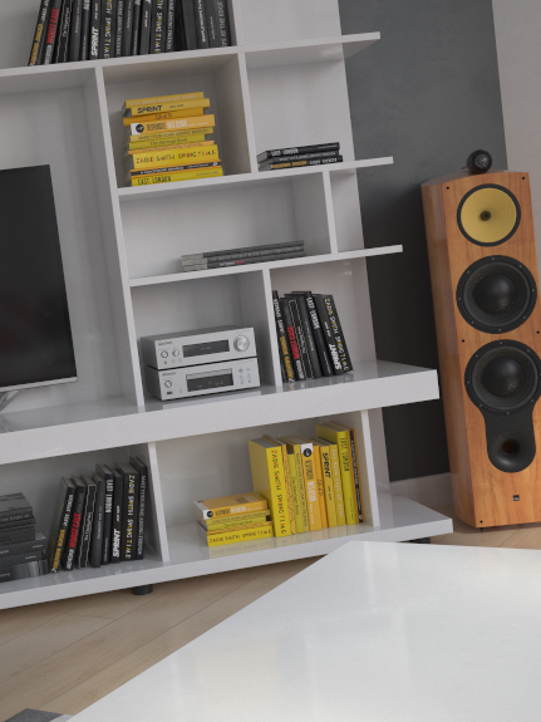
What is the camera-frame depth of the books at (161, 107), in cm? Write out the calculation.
Edge pixels: (123, 114), (210, 103)
Real span across the view ~ 25.6 cm
Span in the image = sqrt((210 - 123)**2 + (114 - 103)**2) = 88 px
Focal length ~ 1110 px
Depth = focal length * real span / span in the image = 1110 * 25.6 / 88 = 322.9 cm
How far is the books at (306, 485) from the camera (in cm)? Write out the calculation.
Edge pixels: (294, 436), (319, 529)
Real span across the view ~ 28.1 cm
Span in the image = sqrt((319 - 294)**2 + (529 - 436)**2) = 96 px
Depth = focal length * real span / span in the image = 1110 * 28.1 / 96 = 324.9 cm
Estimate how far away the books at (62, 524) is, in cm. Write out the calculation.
Edge pixels: (69, 478), (51, 571)
Real span across the view ~ 26.5 cm
Span in the image = sqrt((69 - 51)**2 + (571 - 478)**2) = 95 px
Depth = focal length * real span / span in the image = 1110 * 26.5 / 95 = 309.6 cm
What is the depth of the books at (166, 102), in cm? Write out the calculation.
Edge pixels: (124, 110), (208, 99)
Real span across the view ~ 24.9 cm
Span in the image = sqrt((208 - 124)**2 + (110 - 99)**2) = 85 px
Depth = focal length * real span / span in the image = 1110 * 24.9 / 85 = 325.2 cm
